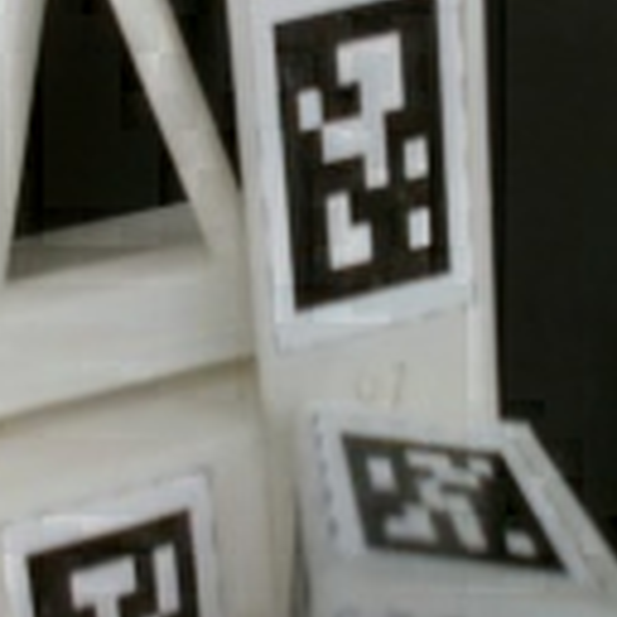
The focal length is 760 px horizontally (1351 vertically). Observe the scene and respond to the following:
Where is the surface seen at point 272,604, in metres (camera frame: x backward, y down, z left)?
(-0.102, 0.022, 0.005)

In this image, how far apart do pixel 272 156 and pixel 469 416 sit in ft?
0.10

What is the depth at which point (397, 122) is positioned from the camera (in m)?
0.09

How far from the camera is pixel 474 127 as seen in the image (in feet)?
0.31

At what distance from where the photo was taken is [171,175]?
190 mm

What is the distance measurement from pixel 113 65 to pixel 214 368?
3.66 inches

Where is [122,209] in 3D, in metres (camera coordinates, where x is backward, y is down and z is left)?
(-0.190, -0.014, 0.045)

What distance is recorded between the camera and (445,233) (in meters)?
0.10

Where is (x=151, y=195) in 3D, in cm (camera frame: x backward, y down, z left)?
(-19.1, -1.6, 3.8)

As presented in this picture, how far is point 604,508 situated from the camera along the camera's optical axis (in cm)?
20.9

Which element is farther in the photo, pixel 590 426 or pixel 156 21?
pixel 590 426

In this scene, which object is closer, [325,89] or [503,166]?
[325,89]

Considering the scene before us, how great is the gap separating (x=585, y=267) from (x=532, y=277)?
15mm

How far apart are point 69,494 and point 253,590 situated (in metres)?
0.02

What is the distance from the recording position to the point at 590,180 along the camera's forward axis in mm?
195

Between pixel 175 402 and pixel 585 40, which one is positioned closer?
pixel 175 402

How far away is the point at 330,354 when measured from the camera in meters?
0.10

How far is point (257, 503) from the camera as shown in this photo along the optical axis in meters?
0.10

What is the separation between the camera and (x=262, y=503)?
100mm
